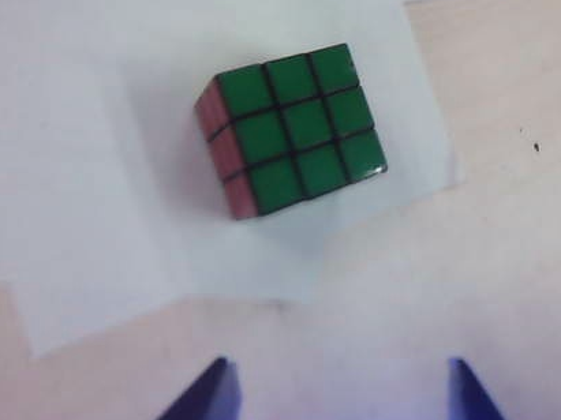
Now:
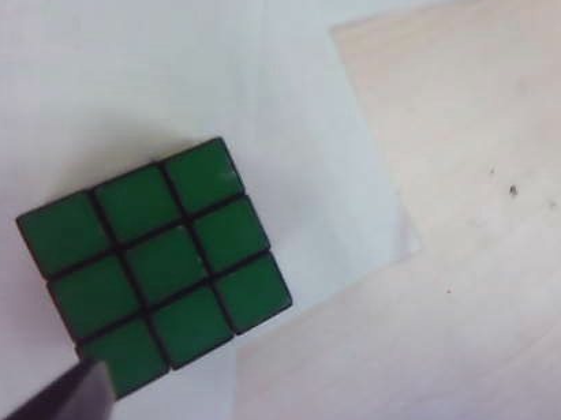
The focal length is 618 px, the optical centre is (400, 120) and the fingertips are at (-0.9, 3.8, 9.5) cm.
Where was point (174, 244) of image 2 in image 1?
[313, 111]
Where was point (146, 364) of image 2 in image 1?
[288, 191]
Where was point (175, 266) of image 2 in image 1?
[313, 127]
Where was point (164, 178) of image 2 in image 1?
[308, 65]
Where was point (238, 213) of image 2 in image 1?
[354, 98]
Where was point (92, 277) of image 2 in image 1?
[260, 123]
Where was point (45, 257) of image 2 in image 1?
[231, 103]
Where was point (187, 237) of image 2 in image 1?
[322, 108]
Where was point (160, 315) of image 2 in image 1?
[302, 158]
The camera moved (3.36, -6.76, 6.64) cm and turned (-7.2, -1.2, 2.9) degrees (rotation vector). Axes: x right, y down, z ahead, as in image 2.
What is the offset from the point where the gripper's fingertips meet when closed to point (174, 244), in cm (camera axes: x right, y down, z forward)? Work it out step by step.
In image 1: (313, 111)
Lens distortion: small
Without the rotation = (313, 111) rotated by (7.2, 1.2, -2.9) degrees = (323, 37)
Shift in y = 37 - 244 = -207 px
Pixels from centre = 37 - 120 = -83 px
Depth = (focal length * move down - pixels from centre * move ahead) / shift = (618 * (-6.76) - (-83) * 6.64) / (-207) = (-4177.68 - (-551.12)) / (-207) = -3626.56 / (-207) = 17.5 cm
Right of the camera = (x - centre x) * depth / focal length = (174 - 400) * 17.5 / 618 = -6.4 cm
Down from the camera = (y - centre y) * depth / focal length = (244 - 120) * 17.5 / 618 = 3.5 cm
Offset = (right, down, depth) - fingertips = (-6.4, 3.5, 17.5) - (-0.9, 3.8, 9.5) = (-5.5, -0.3, 8.0) cm
Is that point where the fingertips would close? no
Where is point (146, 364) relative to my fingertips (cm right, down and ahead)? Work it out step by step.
In image 1: (288, 191)
Lens distortion: small
Without the rotation = (288, 191) rotated by (7.2, 1.2, -2.9) degrees = (304, 118)
Shift in y = 118 - 364 = -246 px
Pixels from centre = 118 - 120 = -2 px
Depth = (focal length * move down - pixels from centre * move ahead) / shift = (618 * (-6.76) - (-2) * 6.64) / (-246) = (-4177.68 - (-13.28)) / (-246) = -4164.4 / (-246) = 16.9 cm
Right of the camera = (x - centre x) * depth / focal length = (146 - 400) * 16.9 / 618 = -6.9 cm
Down from the camera = (y - centre y) * depth / focal length = (364 - 120) * 16.9 / 618 = 6.7 cm
Offset = (right, down, depth) - fingertips = (-6.9, 6.7, 16.9) - (-0.9, 3.8, 9.5) = (-6.0, 2.9, 7.4) cm
Is that point where the fingertips would close? no
